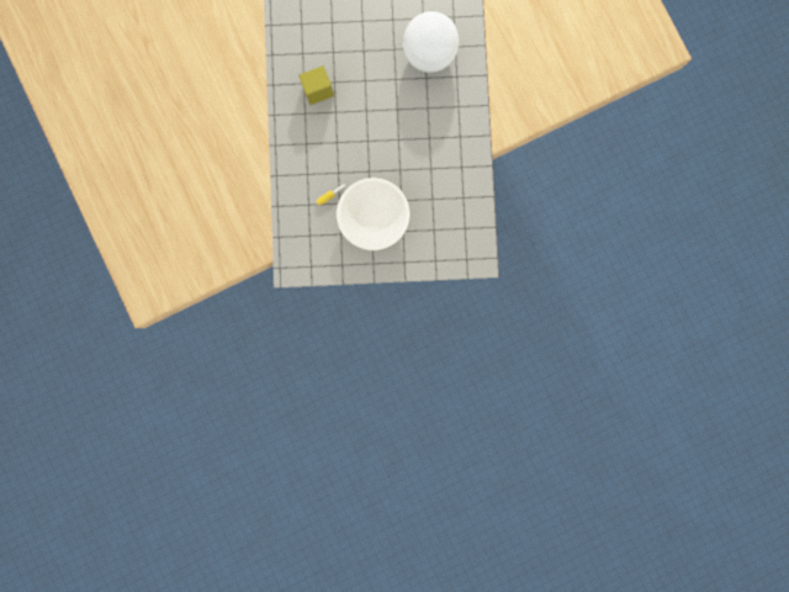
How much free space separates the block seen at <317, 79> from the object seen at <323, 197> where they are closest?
around 109 millimeters

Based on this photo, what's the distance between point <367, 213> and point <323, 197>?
around 58 millimeters

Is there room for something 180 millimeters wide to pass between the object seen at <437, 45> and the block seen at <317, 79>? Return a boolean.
false

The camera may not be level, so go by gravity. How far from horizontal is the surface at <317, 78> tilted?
around 0°

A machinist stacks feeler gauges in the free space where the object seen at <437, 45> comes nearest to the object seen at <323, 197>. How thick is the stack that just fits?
around 166 millimeters

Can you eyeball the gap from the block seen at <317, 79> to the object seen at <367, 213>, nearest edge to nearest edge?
around 119 millimeters

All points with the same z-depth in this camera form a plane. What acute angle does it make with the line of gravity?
around 87°

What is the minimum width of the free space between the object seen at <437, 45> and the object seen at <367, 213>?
around 143 millimeters

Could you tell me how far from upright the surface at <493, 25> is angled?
around 90°

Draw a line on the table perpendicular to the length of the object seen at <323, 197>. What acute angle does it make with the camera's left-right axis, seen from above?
around 55°

